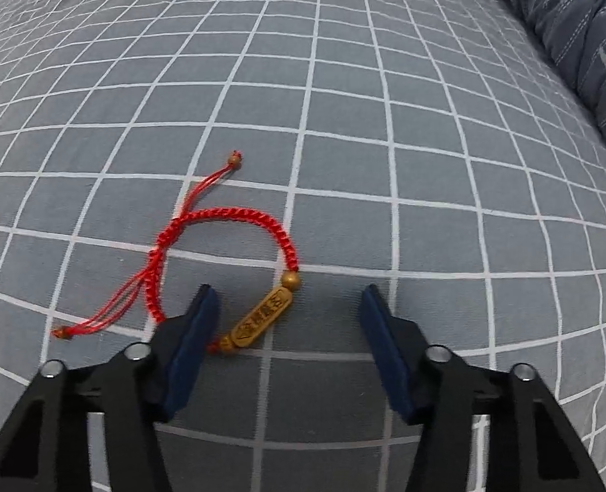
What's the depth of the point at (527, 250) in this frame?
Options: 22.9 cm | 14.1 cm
14.1 cm
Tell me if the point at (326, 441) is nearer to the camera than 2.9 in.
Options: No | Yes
No
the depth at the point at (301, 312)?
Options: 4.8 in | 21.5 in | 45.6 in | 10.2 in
4.8 in
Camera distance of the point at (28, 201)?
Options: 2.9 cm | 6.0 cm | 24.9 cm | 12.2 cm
12.2 cm
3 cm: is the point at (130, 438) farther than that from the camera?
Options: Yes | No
Yes
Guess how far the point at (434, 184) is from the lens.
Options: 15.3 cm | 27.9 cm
15.3 cm
